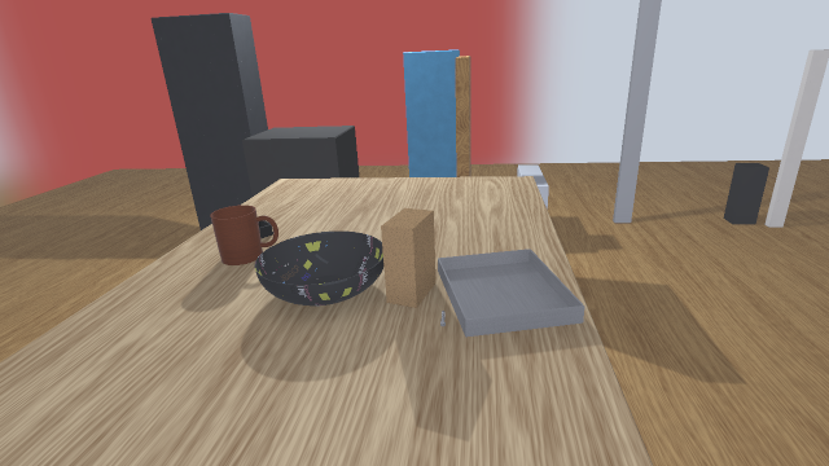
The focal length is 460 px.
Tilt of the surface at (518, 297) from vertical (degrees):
90
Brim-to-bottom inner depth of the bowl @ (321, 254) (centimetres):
6.6
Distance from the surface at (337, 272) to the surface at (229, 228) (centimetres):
22.9
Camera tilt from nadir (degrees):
68
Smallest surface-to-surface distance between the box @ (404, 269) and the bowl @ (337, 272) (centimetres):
1.2
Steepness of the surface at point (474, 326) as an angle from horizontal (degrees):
89
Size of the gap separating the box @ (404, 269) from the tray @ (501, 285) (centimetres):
1.2
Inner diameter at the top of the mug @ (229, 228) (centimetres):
8.0
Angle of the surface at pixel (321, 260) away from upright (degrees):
52
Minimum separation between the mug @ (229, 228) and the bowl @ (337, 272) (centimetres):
9.4
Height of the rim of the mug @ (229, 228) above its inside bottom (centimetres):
9.6
